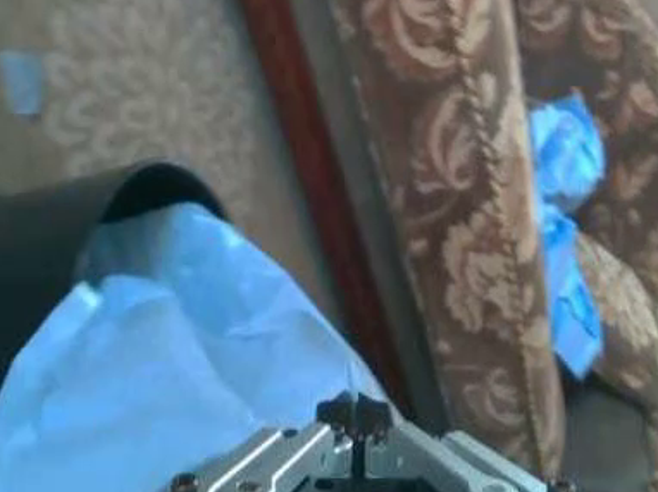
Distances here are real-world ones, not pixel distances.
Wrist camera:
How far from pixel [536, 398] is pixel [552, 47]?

My estimate is 63.6 centimetres.

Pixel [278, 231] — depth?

Depth: 111.7 centimetres.

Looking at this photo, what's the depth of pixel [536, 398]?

111.8 centimetres or so.

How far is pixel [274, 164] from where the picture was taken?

Close to 111.3 centimetres.

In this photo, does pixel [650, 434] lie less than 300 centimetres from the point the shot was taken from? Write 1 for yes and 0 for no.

1

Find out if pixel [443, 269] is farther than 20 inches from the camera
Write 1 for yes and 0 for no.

1

